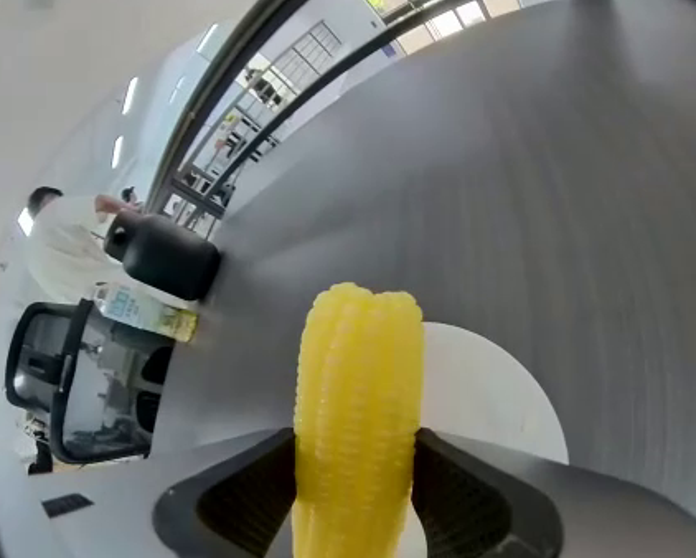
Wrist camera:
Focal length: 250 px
far object the yellow corn cob seen at (360, 410) vs pixel (211, 405): pixel (211, 405)
pixel (180, 426) depth: 14.4 in
pixel (188, 311) distance from lens: 19.2 in
measured depth of pixel (378, 103): 14.1 in
pixel (324, 436) or pixel (373, 213) farther away: pixel (373, 213)
pixel (325, 284) z-depth: 9.8 in
estimated 3D distance, pixel (211, 405) to pixel (188, 311): 10.0 in
